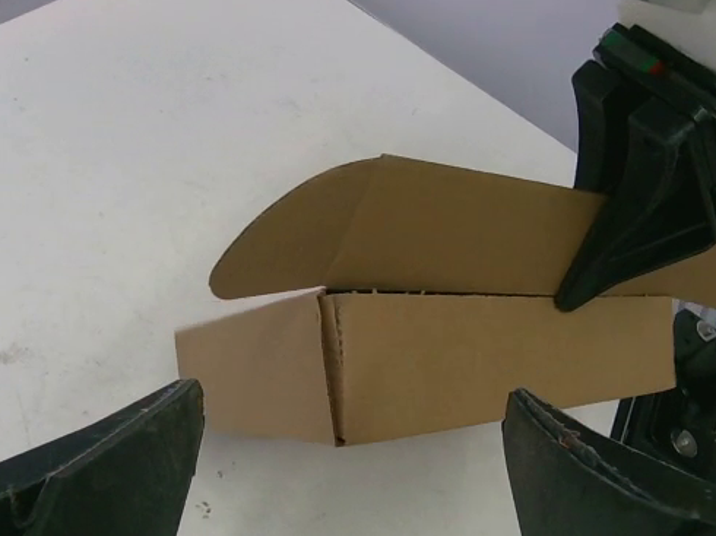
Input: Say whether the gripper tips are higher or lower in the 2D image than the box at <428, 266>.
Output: lower
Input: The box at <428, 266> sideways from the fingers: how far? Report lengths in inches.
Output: right: 1.1 in
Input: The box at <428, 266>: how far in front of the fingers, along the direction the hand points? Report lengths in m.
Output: roughly 0.086 m
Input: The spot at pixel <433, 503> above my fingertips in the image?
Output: no
